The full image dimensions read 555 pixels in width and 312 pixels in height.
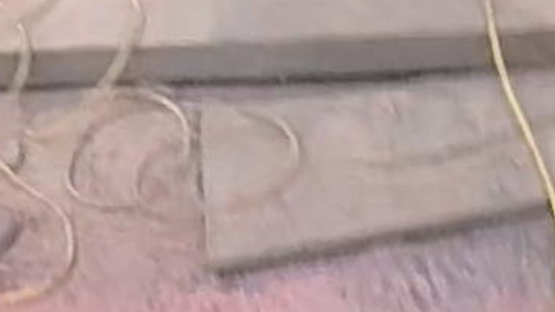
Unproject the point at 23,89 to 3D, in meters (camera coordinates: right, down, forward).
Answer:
(-0.317, -0.082, 1.225)

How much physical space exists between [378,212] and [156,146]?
282mm

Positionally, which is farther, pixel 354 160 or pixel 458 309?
pixel 354 160

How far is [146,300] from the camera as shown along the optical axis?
3.303ft

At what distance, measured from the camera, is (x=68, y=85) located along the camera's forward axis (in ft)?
3.978

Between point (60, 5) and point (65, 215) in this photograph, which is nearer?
point (65, 215)

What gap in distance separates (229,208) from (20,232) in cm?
23.7

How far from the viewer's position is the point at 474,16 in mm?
1192

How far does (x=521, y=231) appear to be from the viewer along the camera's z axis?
1024 mm

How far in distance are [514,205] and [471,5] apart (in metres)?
0.285

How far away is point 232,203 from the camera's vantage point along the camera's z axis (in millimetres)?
1049

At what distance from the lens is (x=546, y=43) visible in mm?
1143

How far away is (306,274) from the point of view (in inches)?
39.94

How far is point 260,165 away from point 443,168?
20.0cm

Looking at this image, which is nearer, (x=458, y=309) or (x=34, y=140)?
(x=458, y=309)

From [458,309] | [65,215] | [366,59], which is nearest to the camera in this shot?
[458,309]

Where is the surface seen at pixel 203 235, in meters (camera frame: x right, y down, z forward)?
(-0.079, 0.085, 1.057)

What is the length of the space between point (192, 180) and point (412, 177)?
0.800 ft

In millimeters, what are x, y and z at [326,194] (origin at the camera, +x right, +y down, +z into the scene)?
(52, 41, 1072)

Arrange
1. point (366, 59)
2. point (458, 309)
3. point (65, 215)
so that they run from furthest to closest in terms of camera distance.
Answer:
point (366, 59)
point (65, 215)
point (458, 309)

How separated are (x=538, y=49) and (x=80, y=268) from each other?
56.6 centimetres

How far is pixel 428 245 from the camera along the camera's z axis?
40.44 inches

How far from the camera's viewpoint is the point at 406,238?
1.034m
